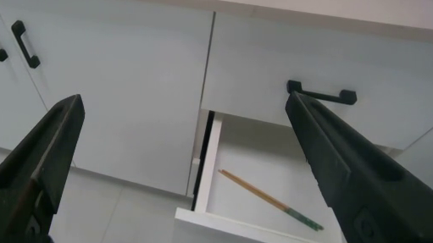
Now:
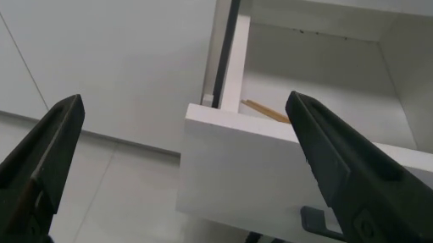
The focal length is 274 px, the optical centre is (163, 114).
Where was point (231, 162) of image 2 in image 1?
[202, 236]
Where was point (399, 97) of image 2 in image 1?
hidden
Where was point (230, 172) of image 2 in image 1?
[202, 240]
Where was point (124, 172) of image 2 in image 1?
[131, 205]
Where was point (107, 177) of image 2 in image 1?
[117, 209]
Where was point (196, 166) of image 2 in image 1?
[182, 235]
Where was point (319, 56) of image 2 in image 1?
[277, 129]
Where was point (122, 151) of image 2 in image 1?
[129, 187]
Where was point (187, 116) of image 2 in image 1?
[177, 218]
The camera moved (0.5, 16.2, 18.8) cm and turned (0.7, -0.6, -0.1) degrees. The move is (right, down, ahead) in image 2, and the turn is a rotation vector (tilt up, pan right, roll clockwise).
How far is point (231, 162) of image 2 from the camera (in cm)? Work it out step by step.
Match in image 1: (202, 236)
Lens distortion: small
Corrected for the turn = (202, 236) rotated by (-0.7, 0.6, 0.1) degrees = (205, 240)
Parallax in y = 240 - 162 = 78 px
Pixels from centre = 240 - 114 = 126 px
Depth = (focal length * move down - pixels from centre * move ahead) / parallax = (274 * 16.2 - 126 * 18.8) / 78 = (4438.8 - 2368.8) / 78 = 2070 / 78 = 26.5 cm
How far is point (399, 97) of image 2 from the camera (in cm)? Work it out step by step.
Match in image 1: hidden, so can't triangulate
Depth by eye ~ 45.0 cm
